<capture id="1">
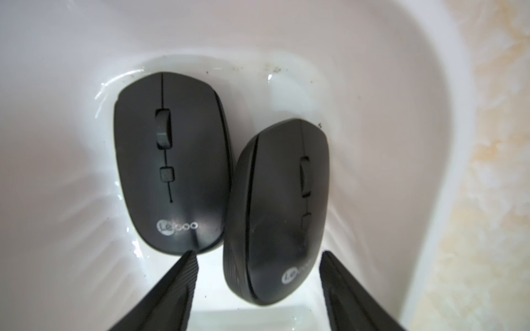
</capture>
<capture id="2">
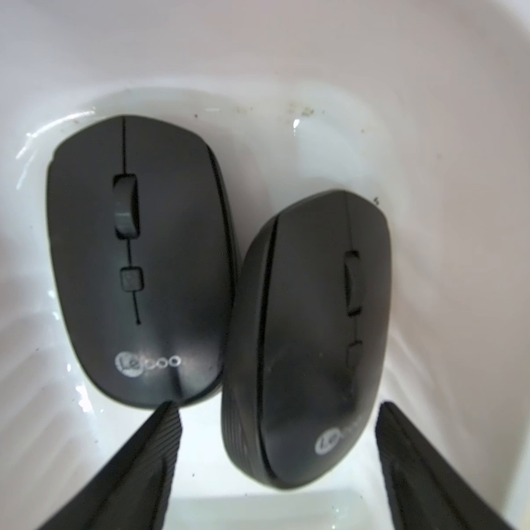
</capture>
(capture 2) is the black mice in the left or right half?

Left

